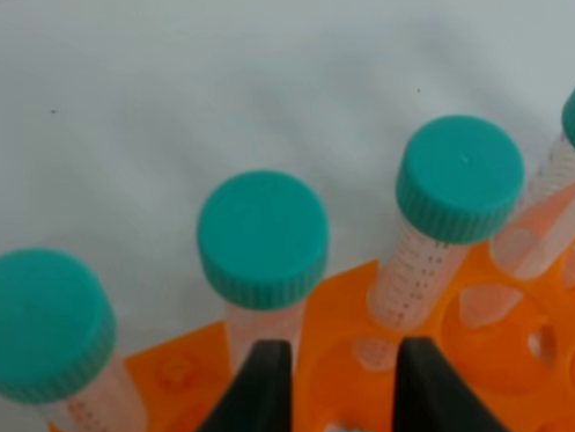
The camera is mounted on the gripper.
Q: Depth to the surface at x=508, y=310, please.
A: 195 millimetres
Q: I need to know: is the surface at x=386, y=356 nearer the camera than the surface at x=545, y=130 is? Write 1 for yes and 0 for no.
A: 1
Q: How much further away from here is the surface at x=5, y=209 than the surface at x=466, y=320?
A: 92 millimetres
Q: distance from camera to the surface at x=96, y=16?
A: 334 millimetres
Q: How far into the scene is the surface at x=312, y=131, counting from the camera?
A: 312 millimetres
